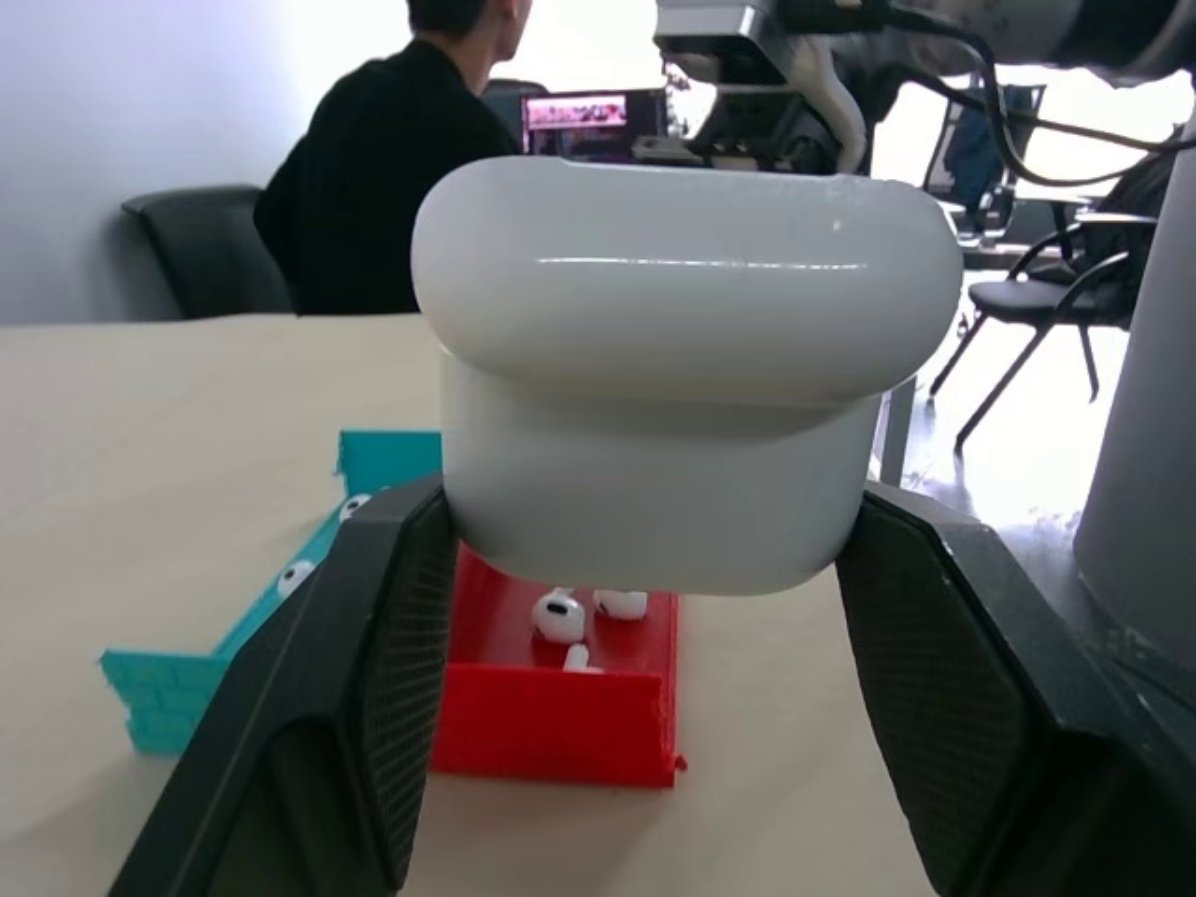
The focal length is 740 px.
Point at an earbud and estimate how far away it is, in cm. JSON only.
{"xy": [557, 617], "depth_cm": 23.6}
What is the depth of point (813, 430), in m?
0.081
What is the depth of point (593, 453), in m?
0.083
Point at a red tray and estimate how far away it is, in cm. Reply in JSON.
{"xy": [600, 742], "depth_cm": 18.7}
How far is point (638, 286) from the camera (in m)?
0.071
